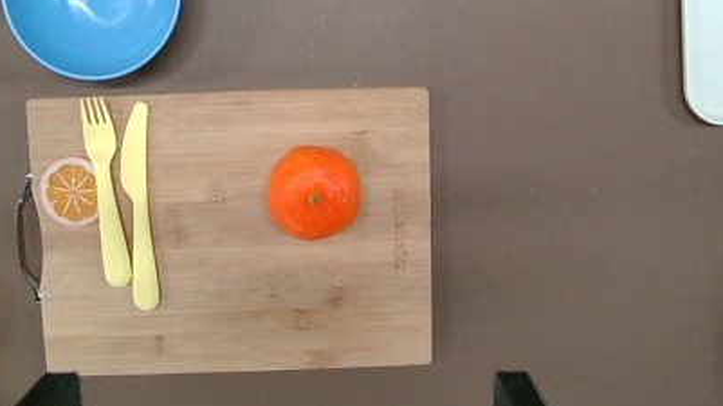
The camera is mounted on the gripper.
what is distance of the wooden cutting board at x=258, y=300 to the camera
23.1 inches
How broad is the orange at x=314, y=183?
2.8 inches
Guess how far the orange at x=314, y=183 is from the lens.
20.5 inches
